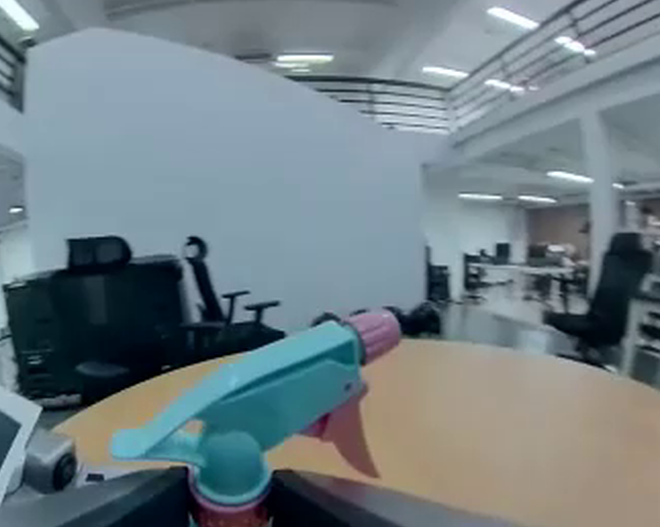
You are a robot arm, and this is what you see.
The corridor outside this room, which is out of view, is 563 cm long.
Need to know the nearer one: the surface at <389, 90> or the surface at <211, 219>. Should be the surface at <211, 219>.
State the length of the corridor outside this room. 563 cm
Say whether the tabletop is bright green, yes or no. No, it isn't.
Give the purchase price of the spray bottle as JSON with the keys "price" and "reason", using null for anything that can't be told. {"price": null, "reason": "The photo doesn't show what it cost."}
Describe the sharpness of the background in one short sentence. The background looks soft and somewhat blurry.
Quick one: depth of the surface at <48, 195>? Round it. Approximately 1.9 m.
What's the camera's distance to the surface at <360, 274>? Round it. Maybe 3.0 m.
Are the camera and the collar at pixel <229, 511> separated by more than 0.2 m? Write 1 for yes and 0 for no. 0
